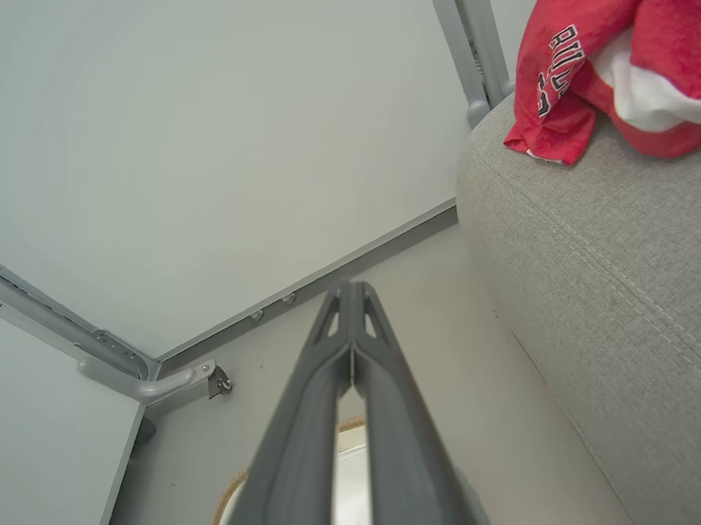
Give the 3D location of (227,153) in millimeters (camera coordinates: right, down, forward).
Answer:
(-226, -200, 662)

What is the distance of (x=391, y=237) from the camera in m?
0.809

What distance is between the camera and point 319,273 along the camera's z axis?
84.2 cm

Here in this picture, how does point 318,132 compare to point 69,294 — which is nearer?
point 318,132

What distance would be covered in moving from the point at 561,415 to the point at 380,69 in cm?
59.4

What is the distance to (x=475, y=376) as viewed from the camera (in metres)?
0.564

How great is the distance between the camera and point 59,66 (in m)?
0.550

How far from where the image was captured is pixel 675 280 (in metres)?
0.184

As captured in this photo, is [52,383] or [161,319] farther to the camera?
[161,319]

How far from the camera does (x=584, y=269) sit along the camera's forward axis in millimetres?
233

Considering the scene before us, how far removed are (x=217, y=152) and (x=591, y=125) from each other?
584 millimetres

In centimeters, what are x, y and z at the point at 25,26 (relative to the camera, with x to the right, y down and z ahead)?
(-48.2, -35.2, 51.2)

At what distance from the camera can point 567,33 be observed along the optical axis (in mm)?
232

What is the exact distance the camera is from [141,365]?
36.56 inches

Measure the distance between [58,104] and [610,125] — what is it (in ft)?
2.493

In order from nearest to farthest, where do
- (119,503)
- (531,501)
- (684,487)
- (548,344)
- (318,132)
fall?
(684,487) < (548,344) < (531,501) < (318,132) < (119,503)

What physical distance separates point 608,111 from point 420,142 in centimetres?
47.1

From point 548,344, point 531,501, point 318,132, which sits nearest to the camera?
point 548,344

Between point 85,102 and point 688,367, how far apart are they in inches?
31.44

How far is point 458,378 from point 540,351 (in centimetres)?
28.8

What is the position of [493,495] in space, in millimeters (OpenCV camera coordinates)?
(186, 303, 439)

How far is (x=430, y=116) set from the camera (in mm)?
664

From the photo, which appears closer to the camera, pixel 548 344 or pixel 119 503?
pixel 548 344
